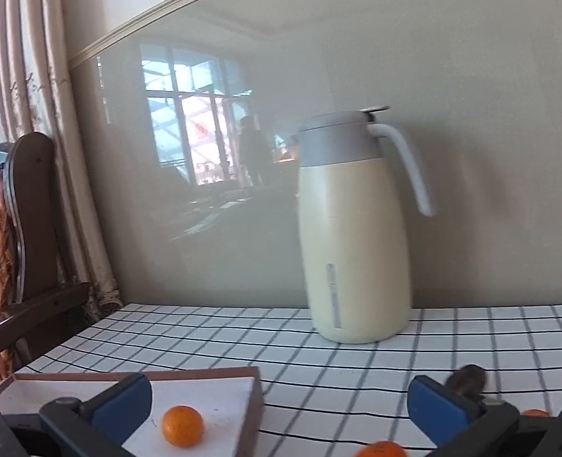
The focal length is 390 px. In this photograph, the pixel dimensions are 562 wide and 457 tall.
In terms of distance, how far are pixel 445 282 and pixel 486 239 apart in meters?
0.087

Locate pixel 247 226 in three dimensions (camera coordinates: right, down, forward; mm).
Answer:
(-55, -3, 653)

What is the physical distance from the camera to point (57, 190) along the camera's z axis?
0.744 meters

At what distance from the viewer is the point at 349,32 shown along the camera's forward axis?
0.517 m

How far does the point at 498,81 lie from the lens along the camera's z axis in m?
0.448

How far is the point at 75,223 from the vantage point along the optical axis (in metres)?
0.762

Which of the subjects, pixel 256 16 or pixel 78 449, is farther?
pixel 256 16

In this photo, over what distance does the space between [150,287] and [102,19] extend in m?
0.596

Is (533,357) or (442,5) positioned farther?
(442,5)

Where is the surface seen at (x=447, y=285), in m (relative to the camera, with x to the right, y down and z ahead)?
(0.239, 0.077, 0.532)

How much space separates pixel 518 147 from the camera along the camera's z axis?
1.494ft

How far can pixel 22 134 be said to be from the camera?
743mm

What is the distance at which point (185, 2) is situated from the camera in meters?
0.608

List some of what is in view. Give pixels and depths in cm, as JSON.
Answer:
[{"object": "dark fruit", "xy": [469, 379], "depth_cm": 29.8}]

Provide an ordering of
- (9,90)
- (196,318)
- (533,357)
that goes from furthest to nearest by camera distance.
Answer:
(9,90)
(196,318)
(533,357)

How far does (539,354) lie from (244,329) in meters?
0.394

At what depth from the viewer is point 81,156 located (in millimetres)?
752

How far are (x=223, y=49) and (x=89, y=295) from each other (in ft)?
1.853
